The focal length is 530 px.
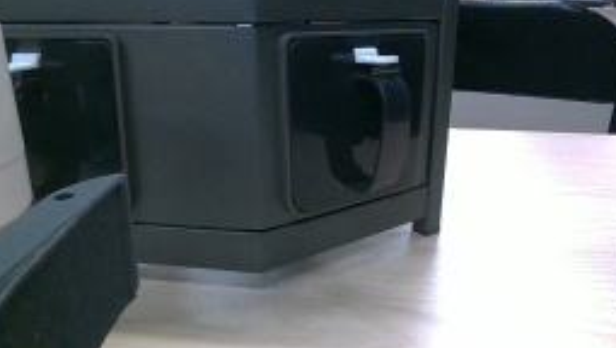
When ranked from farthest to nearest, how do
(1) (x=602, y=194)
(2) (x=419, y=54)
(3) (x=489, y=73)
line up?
1. (3) (x=489, y=73)
2. (1) (x=602, y=194)
3. (2) (x=419, y=54)

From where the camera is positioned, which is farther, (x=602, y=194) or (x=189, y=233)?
(x=602, y=194)

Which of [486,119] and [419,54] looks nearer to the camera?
[419,54]

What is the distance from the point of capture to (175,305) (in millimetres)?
209

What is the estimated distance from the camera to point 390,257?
244mm

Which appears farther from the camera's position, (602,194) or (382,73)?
(602,194)

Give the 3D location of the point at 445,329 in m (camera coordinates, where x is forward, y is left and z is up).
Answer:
(0.191, -0.050, -0.057)

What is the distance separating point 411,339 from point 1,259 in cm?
14.8

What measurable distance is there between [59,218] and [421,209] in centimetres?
20.3

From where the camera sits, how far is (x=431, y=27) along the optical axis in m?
0.226

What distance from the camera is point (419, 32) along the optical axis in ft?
0.729

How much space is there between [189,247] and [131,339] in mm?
39

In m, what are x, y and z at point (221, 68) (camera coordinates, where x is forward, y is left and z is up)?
(0.186, 0.030, 0.037)

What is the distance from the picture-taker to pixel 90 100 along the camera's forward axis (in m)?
0.197

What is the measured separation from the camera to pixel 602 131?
0.880 m

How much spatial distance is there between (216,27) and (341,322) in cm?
11.5

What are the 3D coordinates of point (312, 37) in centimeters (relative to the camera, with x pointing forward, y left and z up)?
(19.1, -0.2, 5.0)

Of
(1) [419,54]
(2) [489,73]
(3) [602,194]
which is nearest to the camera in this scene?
(1) [419,54]

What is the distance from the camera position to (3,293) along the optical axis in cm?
6.0

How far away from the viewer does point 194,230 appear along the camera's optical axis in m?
0.207

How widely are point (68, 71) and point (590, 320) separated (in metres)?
0.215

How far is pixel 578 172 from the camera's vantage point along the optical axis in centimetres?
36.5

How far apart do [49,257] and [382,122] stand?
0.147 metres
